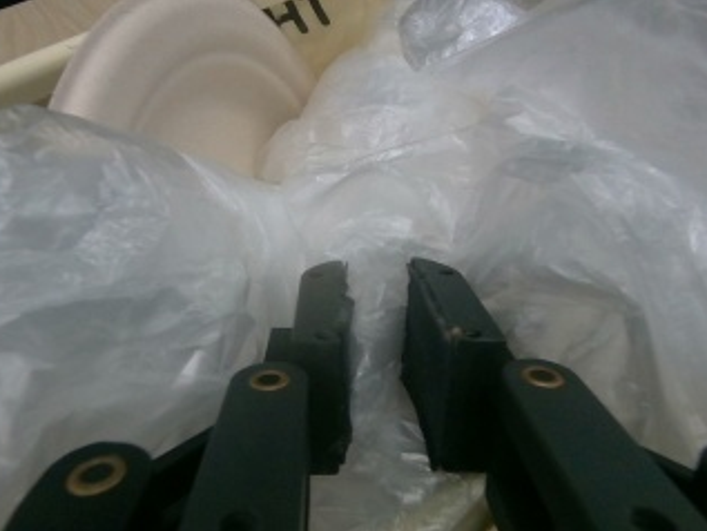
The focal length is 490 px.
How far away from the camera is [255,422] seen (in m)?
0.061

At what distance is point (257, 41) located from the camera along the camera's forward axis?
0.156 meters

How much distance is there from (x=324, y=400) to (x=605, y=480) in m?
0.039

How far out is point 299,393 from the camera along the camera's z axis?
0.219 feet

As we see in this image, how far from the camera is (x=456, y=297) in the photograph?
3.28 inches

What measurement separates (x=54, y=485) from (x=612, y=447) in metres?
0.064

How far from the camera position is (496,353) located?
0.239 ft

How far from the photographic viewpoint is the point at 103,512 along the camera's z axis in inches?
1.93

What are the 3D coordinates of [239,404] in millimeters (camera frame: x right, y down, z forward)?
(-15, 19, 64)

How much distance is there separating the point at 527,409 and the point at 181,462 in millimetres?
46

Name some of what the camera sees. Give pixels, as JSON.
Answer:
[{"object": "clear plastic bag", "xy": [83, 277]}]

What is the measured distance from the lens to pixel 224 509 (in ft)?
0.157

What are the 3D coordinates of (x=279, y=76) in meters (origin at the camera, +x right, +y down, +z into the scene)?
(-0.027, -0.067, 0.172)

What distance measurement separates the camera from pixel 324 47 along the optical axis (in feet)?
0.605
